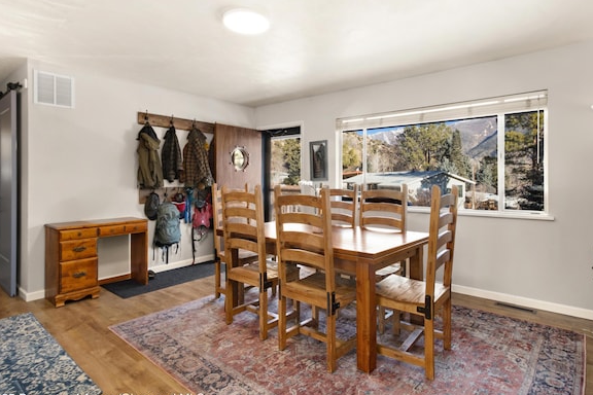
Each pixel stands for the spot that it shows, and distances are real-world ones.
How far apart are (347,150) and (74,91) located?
3166 mm

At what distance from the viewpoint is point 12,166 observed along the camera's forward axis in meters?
3.41

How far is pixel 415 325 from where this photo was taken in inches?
101

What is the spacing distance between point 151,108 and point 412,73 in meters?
3.13

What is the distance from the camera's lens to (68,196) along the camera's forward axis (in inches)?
144

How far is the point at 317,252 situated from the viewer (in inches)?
88.9

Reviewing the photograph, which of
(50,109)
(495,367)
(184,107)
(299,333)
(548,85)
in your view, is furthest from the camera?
(184,107)

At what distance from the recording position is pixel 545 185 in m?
3.06

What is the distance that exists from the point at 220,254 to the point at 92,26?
82.2 inches

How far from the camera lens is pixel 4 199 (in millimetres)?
3662

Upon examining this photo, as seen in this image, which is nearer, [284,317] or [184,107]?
[284,317]

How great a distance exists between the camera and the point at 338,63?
3.41 metres

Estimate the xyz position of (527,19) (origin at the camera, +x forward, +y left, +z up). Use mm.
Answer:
(2411, -1663, 1284)

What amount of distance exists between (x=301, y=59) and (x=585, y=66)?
2.45 m

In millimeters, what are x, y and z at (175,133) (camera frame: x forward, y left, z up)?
(4480, 1563, 833)

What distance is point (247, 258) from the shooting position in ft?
10.3

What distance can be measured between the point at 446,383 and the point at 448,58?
276 centimetres

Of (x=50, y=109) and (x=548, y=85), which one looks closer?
(x=548, y=85)

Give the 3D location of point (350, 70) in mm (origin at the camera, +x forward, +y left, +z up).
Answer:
(3621, -577, 1351)

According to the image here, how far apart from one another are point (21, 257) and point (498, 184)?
16.1 ft

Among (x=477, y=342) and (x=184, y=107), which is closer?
(x=477, y=342)

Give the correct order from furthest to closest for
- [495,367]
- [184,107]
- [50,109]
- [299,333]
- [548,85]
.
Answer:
[184,107], [50,109], [548,85], [299,333], [495,367]

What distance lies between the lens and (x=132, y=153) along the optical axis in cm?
417
